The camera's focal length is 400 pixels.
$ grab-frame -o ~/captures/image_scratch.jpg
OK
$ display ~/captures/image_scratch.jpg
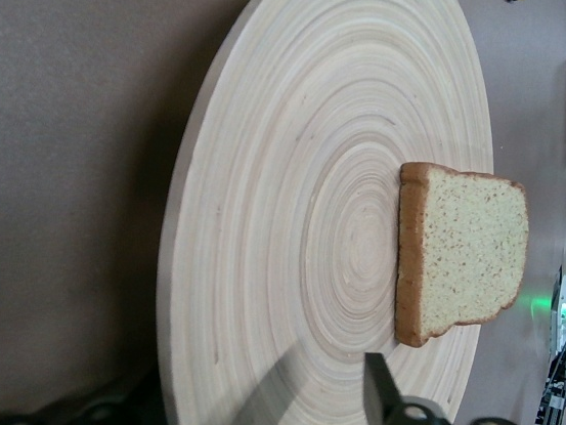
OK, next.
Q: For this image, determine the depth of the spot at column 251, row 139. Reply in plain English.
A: It's roughly 12.9 centimetres from the lens.
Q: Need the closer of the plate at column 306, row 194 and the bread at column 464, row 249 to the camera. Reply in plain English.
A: The plate is closer to the camera.
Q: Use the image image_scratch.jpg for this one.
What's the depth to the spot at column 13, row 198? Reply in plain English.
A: 10.1 centimetres or so.
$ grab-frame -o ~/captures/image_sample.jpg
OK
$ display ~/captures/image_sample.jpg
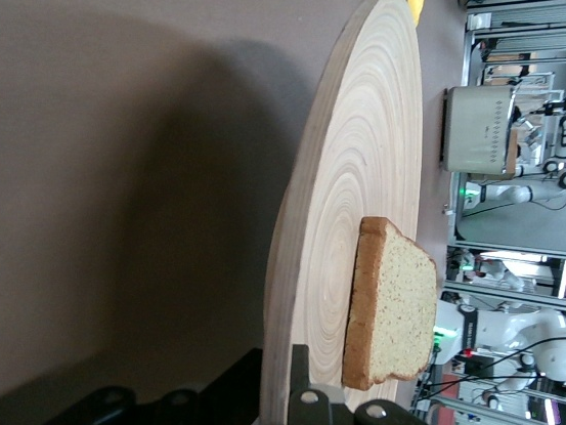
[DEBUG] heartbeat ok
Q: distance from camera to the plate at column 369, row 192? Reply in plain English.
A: 24.3 centimetres from the camera.
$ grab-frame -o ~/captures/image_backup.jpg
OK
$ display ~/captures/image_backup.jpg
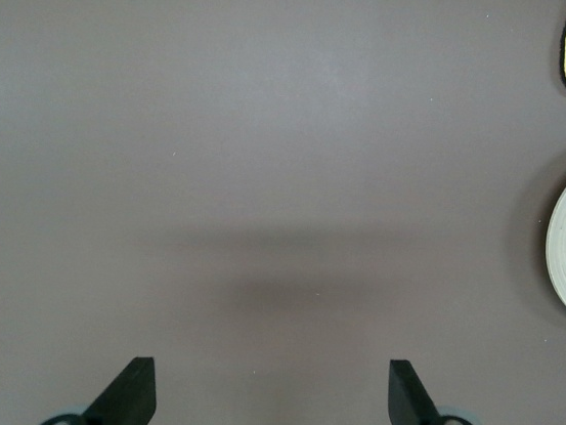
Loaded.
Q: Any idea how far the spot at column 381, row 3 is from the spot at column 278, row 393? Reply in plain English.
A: Around 59.1 centimetres.
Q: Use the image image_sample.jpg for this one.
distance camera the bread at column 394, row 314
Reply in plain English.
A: Maybe 25.7 centimetres.
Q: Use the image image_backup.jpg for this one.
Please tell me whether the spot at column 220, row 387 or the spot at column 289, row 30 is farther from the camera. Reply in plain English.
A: the spot at column 220, row 387
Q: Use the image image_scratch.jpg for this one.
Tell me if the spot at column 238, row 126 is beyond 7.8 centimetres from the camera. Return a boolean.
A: True
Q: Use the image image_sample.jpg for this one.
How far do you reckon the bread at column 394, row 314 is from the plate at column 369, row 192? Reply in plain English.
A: About 8.4 centimetres, straight-line.
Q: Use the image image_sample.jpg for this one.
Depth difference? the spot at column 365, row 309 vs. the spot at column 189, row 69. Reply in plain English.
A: Just about 5.6 centimetres.
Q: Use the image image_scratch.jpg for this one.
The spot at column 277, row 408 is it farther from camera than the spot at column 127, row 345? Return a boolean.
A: True
